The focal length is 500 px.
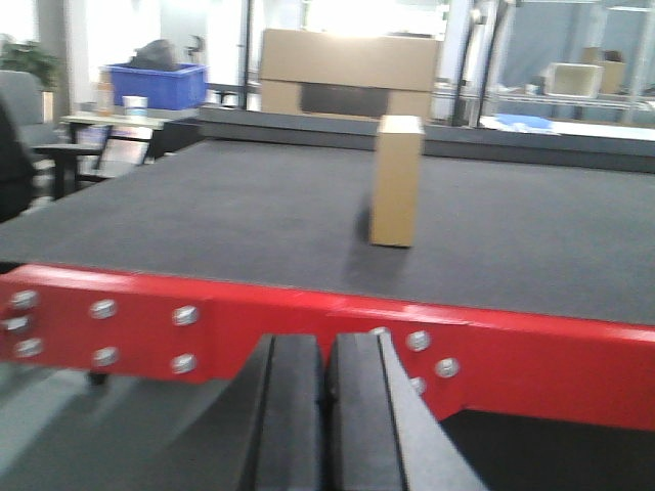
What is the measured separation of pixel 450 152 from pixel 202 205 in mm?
683

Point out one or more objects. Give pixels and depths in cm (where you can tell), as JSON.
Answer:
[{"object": "blue bin", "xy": [155, 85]}, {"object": "package", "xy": [397, 179], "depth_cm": 55.8}]

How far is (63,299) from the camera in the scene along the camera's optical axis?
0.463 m

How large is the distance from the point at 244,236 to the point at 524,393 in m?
0.369

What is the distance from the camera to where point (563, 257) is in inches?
25.53

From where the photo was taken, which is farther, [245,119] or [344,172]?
[245,119]

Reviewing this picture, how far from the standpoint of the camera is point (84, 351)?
0.473m

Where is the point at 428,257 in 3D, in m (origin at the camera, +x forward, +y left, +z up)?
(0.633, -0.137, -0.040)

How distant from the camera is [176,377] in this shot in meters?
0.478

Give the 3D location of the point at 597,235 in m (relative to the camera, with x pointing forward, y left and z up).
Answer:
(0.754, -0.412, -0.015)

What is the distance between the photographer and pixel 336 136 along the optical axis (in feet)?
4.088

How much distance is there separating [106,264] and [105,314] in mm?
96

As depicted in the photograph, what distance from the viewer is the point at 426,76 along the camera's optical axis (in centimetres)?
120.7

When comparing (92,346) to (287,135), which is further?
(287,135)

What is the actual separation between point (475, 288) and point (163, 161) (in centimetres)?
77.5

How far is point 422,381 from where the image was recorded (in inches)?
17.53

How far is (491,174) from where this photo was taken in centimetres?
112.5

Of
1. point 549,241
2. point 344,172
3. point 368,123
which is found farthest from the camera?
point 368,123
